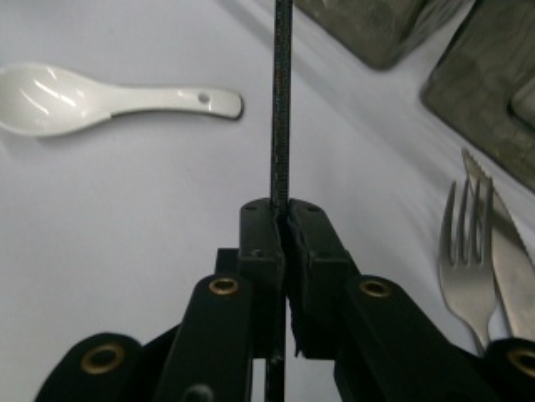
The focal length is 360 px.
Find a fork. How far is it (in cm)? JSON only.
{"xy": [467, 283], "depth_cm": 15.9}
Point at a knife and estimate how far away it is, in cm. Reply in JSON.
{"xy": [530, 314], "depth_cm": 15.3}
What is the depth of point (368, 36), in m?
0.181
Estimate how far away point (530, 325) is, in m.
0.151
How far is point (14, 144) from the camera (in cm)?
20.3
